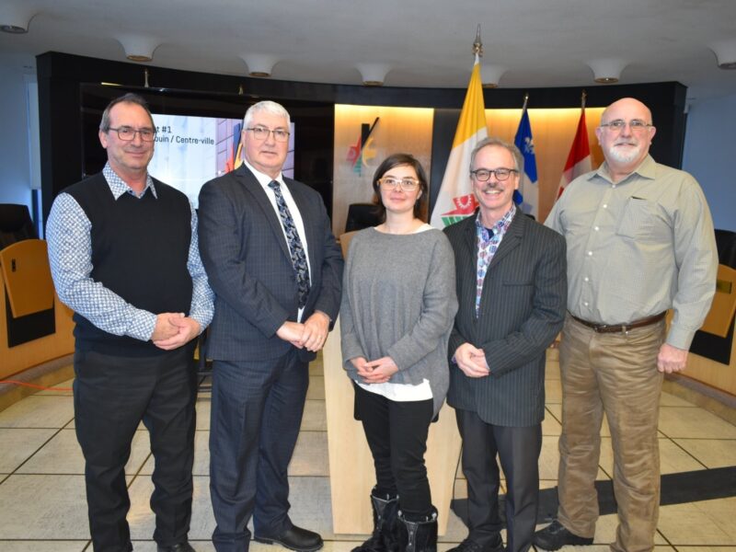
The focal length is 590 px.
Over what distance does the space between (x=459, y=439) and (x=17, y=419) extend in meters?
2.94

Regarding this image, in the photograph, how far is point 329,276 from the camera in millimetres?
2285

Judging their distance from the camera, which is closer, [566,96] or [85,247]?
[85,247]

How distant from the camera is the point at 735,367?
166 inches

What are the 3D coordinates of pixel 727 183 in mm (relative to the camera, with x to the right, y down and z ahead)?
(5668, -1459, 9344)

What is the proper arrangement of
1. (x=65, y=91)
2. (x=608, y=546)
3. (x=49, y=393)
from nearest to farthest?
(x=608, y=546) → (x=49, y=393) → (x=65, y=91)

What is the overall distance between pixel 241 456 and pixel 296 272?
71 cm

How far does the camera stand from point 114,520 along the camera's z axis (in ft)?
7.11

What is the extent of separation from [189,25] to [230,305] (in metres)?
4.30

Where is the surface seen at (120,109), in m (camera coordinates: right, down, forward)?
(-0.84, -0.57, 2.02)

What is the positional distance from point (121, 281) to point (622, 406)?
1892 millimetres

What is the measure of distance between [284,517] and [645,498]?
4.74ft

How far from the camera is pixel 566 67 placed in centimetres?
681

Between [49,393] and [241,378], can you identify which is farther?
[49,393]

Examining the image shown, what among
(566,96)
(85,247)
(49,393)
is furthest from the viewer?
(566,96)

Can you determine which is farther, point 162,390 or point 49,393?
point 49,393

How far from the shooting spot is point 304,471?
3.25 m

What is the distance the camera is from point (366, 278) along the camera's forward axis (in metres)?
2.09

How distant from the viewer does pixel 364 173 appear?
901cm

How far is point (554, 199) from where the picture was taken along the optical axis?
8.82 m

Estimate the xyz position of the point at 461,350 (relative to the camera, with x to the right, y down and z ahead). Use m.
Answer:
(0.33, 0.27, 2.09)

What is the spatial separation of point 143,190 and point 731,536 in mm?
2881

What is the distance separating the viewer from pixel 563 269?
207 cm
